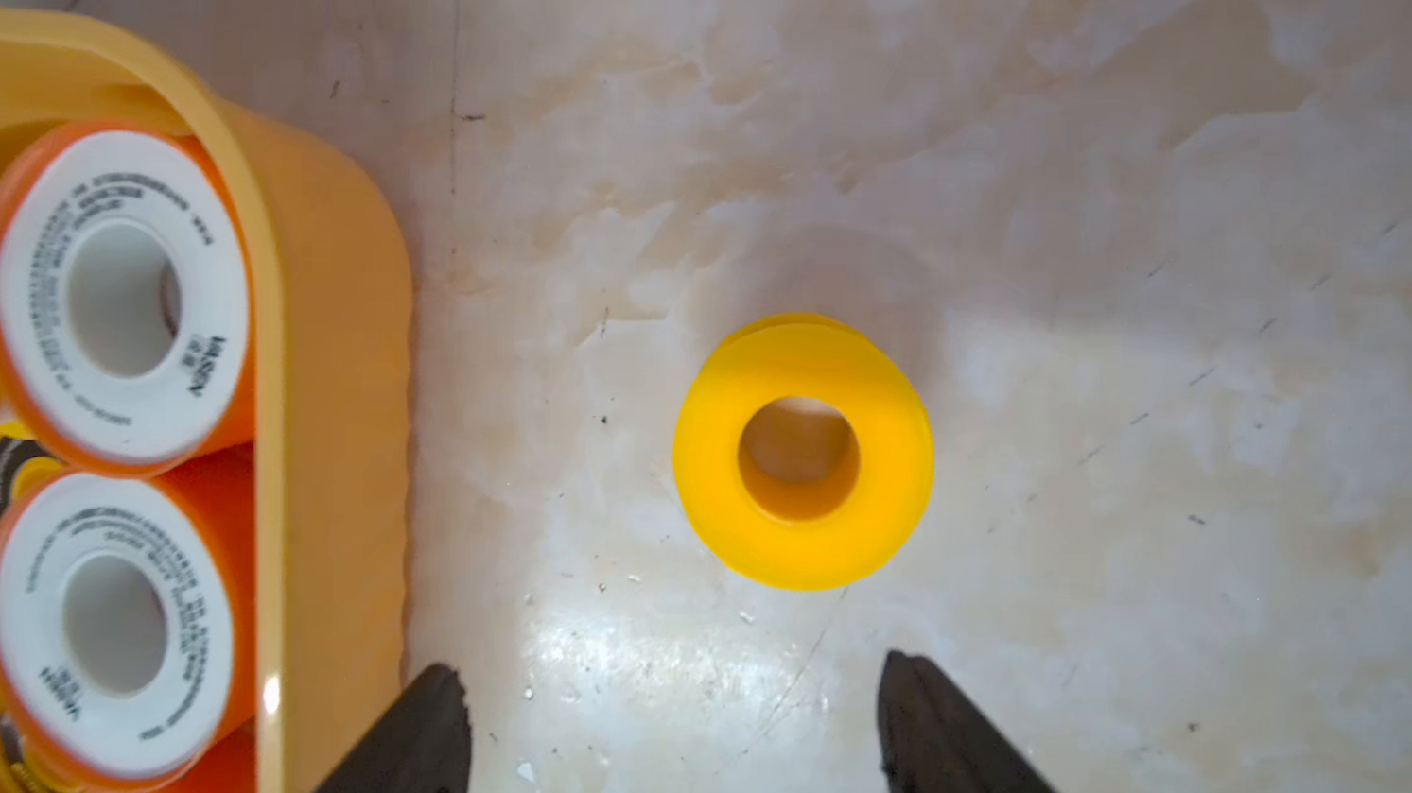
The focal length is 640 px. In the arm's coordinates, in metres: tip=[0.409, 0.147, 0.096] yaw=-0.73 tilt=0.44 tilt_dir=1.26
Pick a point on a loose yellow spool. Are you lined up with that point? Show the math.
Loose yellow spool: pixel (803, 455)
Going straight down, the gripper lands at: (725, 553)
Error right in the picture ≈ 0.018 m
Error up in the picture ≈ 0.017 m
Picture right, in the arm's axes = (cos(yaw), sin(yaw)) = (cos(-0.73), sin(-0.73)) = (0.745, -0.667)
Picture up, in the arm's axes = (-sin(yaw), cos(yaw)) = (0.667, 0.745)
Move = error right × picture right + error up × picture up = 0.018 × (0.745, -0.667) + 0.017 × (0.667, 0.745) = (0.025, 0.001) m
New position = tip + move = (0.409, 0.147) + (0.025, 0.001) = (0.434, 0.148) m
Distance to move = √(0.025² + 0.001²) = 0.025 m
Lined up (within 0.02 m)? 0.025 ≥ 0.02, so no
